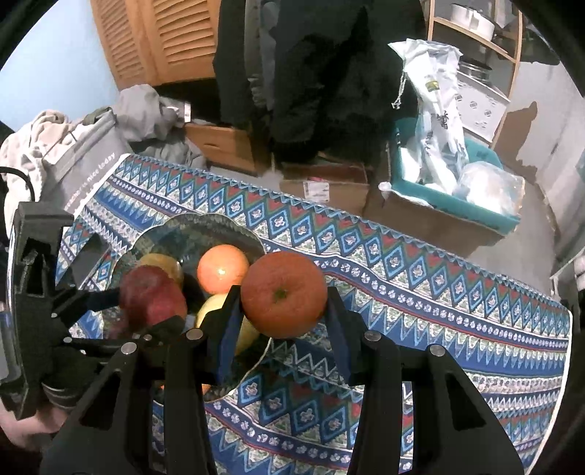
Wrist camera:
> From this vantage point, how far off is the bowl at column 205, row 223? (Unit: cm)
Roughly 28.5 centimetres.
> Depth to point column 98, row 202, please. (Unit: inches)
Roughly 14.7 inches.
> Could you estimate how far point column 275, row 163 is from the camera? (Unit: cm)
Roughly 87.9 centimetres.
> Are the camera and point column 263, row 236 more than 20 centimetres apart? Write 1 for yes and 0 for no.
1
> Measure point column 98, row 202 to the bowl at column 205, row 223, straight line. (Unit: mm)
Roughly 326 millimetres.
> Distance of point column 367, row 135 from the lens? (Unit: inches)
Roughly 20.0 inches.
